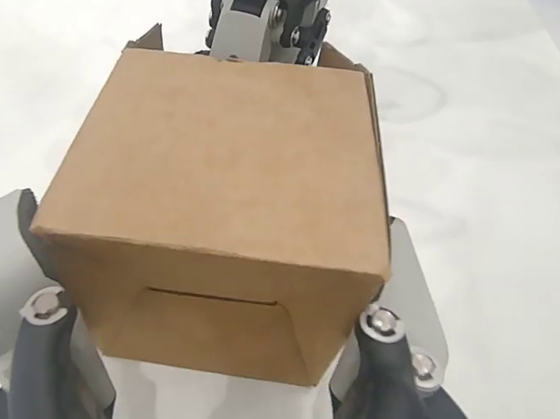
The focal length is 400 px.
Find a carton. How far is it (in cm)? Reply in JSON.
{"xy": [219, 187], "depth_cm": 10.0}
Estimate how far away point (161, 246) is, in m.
0.09
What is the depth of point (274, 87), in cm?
12.6
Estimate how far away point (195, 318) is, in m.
0.12
